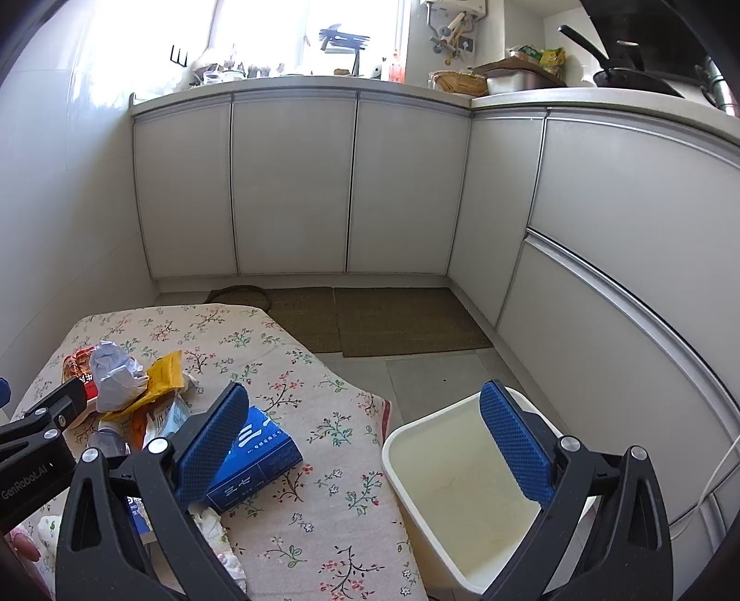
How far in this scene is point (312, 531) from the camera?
0.618 ft

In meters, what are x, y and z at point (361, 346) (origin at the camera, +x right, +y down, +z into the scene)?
(-0.006, 0.118, 0.820)

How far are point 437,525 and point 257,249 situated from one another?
0.94 meters

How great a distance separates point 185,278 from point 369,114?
0.90m

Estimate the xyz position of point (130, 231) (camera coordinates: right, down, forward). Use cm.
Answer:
(-83.0, -26.4, 73.1)

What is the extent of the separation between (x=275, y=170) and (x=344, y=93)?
1.089 ft

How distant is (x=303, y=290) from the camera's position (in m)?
1.06

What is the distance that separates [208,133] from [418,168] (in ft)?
2.32

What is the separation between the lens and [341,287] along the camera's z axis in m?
1.08

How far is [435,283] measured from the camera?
1.12 meters

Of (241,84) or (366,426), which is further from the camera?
(241,84)

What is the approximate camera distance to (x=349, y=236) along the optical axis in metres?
0.96

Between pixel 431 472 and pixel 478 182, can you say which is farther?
pixel 478 182

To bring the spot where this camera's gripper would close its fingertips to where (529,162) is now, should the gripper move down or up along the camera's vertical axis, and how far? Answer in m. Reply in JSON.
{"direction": "up", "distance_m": 0.397}

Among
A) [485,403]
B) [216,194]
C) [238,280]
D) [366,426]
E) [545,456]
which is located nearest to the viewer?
[545,456]

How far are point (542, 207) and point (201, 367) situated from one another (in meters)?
0.74

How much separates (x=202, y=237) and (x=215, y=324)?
24.20 inches

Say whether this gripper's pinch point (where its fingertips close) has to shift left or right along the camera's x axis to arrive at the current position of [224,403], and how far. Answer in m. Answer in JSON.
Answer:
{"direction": "left", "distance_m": 0.050}

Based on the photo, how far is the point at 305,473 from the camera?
0.24 m

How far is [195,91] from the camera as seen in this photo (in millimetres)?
582

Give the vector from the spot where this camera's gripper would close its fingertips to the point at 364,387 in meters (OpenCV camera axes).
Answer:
(-0.001, 0.166, 0.561)

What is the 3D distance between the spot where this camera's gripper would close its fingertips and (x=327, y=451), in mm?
180

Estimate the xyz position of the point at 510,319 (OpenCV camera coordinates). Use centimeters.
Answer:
(39.7, 3.5, 70.1)

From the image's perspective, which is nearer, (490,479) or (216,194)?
(490,479)

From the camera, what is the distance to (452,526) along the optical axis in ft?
1.18

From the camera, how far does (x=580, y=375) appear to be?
444 mm

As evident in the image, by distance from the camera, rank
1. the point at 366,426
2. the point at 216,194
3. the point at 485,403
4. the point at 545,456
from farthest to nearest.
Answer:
the point at 216,194, the point at 366,426, the point at 485,403, the point at 545,456
